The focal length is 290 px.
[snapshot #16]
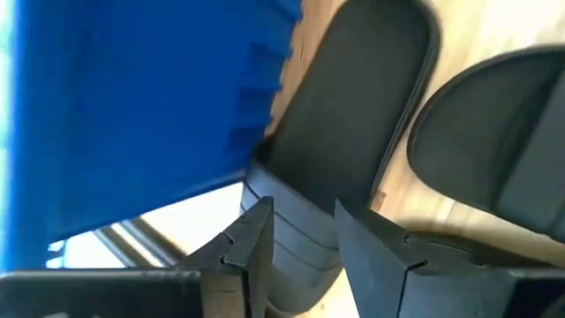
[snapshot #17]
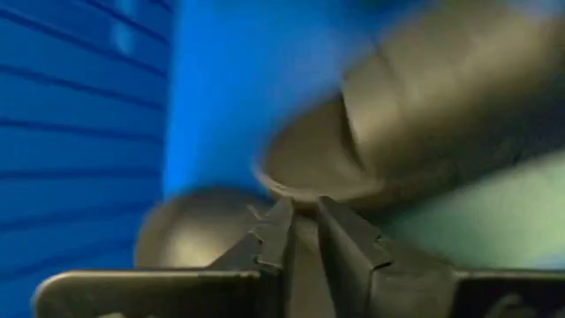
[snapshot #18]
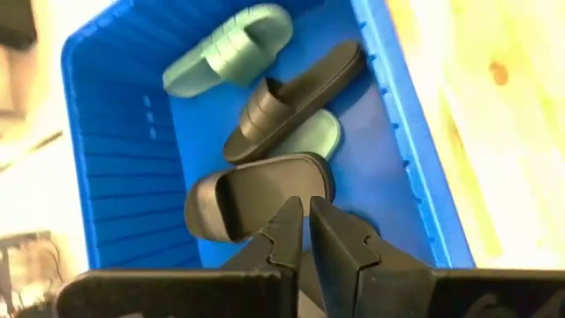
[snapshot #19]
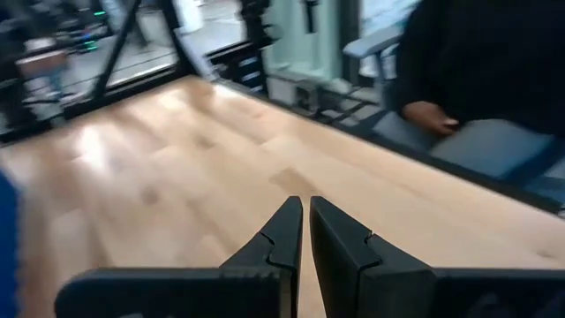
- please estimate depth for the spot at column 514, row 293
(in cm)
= 3.6
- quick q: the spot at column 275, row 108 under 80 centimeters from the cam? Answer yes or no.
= Yes
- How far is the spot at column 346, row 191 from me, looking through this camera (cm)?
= 31.8
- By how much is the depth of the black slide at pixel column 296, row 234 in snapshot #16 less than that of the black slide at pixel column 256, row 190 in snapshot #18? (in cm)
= 23.9
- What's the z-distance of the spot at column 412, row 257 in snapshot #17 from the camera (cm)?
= 6.2
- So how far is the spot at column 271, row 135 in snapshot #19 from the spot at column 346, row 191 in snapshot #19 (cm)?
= 17.3
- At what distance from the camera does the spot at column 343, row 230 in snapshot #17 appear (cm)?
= 7.6
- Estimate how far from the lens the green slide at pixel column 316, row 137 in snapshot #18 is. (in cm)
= 43.5
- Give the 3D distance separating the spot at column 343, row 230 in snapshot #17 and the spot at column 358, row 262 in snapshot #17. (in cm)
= 1.2
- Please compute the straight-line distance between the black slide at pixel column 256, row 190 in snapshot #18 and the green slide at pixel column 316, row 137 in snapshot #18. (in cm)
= 12.1
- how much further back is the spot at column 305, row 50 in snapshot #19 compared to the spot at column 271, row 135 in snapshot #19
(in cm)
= 275.1
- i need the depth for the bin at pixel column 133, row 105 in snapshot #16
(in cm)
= 13.6
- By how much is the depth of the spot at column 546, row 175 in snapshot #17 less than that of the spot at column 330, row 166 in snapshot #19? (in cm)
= 21.0
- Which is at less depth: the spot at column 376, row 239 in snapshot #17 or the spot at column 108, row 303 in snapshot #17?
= spot at column 108, row 303 in snapshot #17
